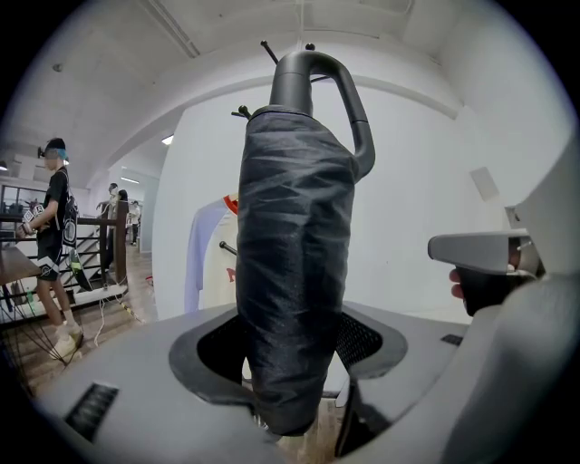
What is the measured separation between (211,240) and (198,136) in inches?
35.17

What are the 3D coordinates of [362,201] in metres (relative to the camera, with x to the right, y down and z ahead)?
(0.337, -0.141, 0.594)

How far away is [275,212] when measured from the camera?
2.47 inches

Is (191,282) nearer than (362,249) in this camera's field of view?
Yes

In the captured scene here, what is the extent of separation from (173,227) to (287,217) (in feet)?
3.332

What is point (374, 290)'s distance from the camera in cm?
56.8

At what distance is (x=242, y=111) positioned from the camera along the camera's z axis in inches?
9.48

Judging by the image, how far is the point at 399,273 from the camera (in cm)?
55.1

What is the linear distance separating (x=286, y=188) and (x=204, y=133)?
1.114 m

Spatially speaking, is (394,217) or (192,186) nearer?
(394,217)

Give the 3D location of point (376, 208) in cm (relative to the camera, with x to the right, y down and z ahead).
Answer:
(40.8, -10.7, 58.2)

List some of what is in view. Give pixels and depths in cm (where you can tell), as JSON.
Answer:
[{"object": "umbrella", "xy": [294, 255], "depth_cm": 6.2}, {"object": "looped handle", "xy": [313, 77]}]

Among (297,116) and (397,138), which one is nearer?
(297,116)

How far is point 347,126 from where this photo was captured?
61.1cm

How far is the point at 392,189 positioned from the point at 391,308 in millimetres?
597

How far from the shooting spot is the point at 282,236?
6.1cm

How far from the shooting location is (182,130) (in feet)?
2.549

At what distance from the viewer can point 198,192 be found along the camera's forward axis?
714 mm
